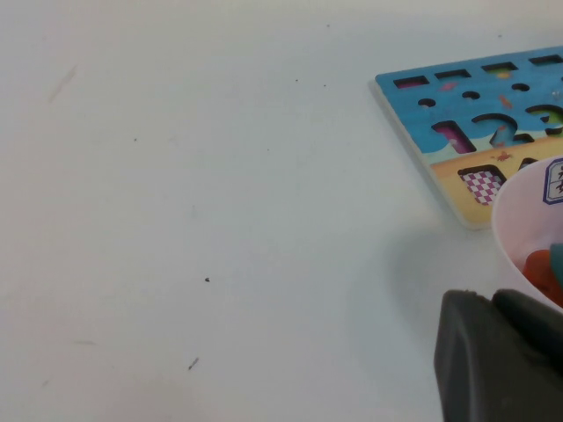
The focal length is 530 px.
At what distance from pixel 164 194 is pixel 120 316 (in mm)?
99

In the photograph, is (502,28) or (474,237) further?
(502,28)

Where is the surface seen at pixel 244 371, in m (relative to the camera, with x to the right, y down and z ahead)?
(-0.019, 0.076, 0.263)

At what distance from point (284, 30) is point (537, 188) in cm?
33.5

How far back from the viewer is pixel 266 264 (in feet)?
1.025

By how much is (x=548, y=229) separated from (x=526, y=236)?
0.048ft

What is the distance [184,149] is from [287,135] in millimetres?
78

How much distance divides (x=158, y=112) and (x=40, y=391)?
24.2 centimetres

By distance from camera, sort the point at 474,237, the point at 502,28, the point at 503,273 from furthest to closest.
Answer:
1. the point at 502,28
2. the point at 474,237
3. the point at 503,273

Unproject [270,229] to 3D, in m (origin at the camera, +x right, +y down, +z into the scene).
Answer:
(-0.008, 0.008, 0.334)

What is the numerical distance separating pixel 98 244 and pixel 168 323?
0.082 meters

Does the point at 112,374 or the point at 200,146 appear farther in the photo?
the point at 200,146

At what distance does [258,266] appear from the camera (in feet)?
1.022

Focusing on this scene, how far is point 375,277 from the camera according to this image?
300 mm

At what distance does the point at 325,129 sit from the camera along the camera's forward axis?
40.9cm

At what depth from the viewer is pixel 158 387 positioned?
0.261m

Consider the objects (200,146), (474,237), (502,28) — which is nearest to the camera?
(474,237)

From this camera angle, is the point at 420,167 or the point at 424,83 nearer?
the point at 420,167

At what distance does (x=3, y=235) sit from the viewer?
34.6 cm

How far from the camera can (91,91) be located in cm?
46.2

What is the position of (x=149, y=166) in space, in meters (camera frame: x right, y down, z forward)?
(-0.096, -0.036, 0.386)

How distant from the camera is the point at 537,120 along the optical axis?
39.5 centimetres

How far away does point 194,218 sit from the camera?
13.56 inches
